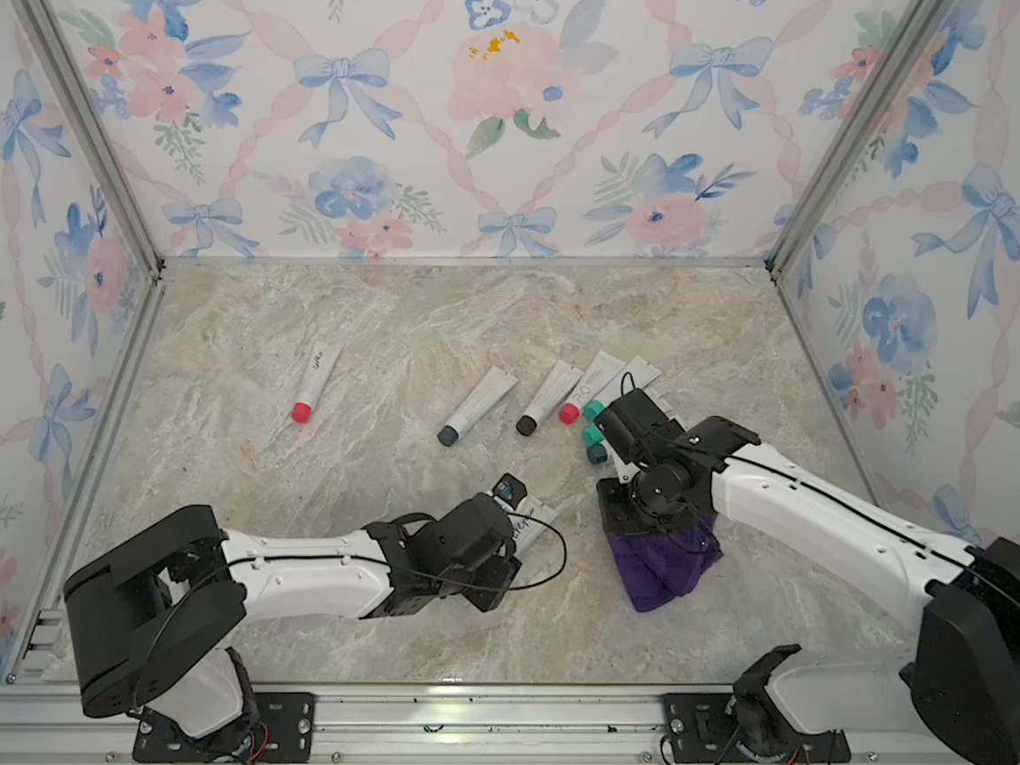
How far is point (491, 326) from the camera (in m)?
1.140
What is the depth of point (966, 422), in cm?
83.6
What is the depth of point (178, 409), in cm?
103.2
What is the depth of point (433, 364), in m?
1.083
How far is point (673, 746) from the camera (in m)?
0.744
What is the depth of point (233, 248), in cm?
125.1
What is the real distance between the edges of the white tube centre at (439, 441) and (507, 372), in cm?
17.0
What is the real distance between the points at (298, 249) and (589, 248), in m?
0.554
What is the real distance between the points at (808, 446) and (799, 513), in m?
0.551
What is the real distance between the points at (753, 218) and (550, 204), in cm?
37.7
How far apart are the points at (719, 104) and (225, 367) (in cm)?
89.2
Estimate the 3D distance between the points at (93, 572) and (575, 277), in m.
0.939
